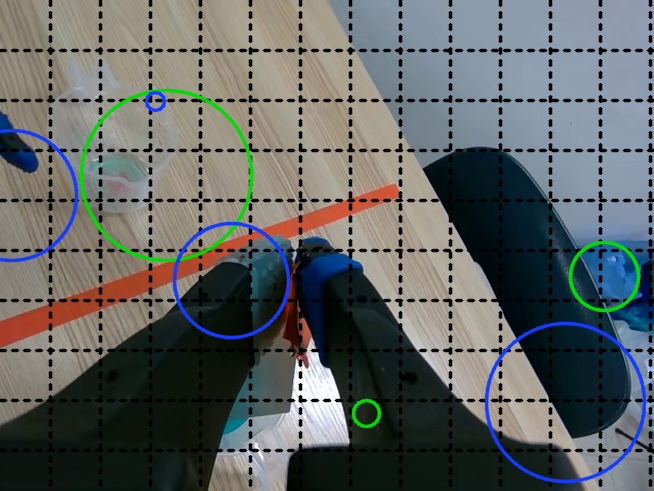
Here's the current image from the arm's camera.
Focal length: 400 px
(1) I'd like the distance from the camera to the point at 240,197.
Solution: Approx. 44.0 cm.
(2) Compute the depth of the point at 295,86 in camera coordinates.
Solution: Approx. 52.8 cm.
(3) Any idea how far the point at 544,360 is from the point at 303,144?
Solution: Approx. 45.1 cm.
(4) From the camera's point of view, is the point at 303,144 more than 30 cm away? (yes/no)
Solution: Yes.
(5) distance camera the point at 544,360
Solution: Approx. 56.6 cm.
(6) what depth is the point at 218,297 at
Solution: Approx. 9.0 cm.
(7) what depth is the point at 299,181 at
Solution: Approx. 48.0 cm.
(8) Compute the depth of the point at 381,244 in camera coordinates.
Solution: Approx. 50.6 cm.
